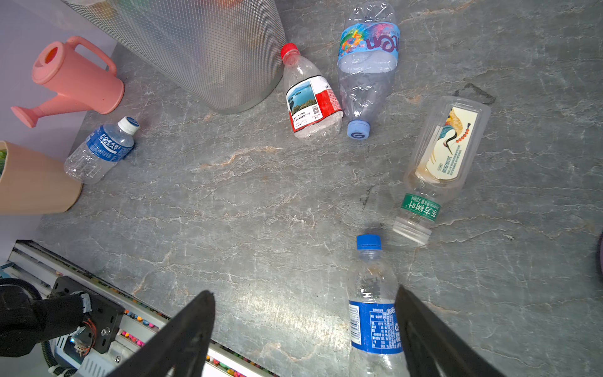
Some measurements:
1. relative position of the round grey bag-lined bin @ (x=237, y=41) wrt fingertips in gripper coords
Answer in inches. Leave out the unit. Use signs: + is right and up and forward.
[-3.6, 4.8, 10.9]
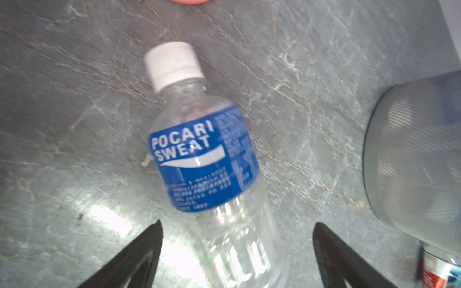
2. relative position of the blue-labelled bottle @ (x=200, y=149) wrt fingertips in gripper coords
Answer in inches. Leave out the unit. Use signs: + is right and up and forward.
[-0.6, 1.9, 0.4]
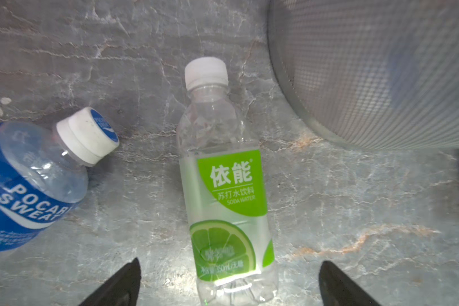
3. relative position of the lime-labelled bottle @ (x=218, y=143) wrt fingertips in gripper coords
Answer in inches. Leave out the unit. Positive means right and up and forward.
[-0.1, 1.8, 2.0]
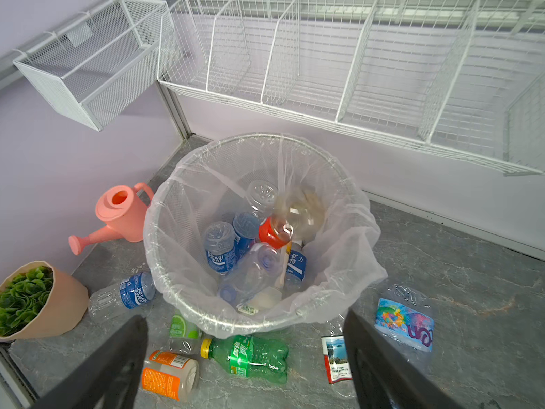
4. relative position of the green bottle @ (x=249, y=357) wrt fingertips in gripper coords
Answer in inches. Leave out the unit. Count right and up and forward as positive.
[0.4, -12.6, 7.1]
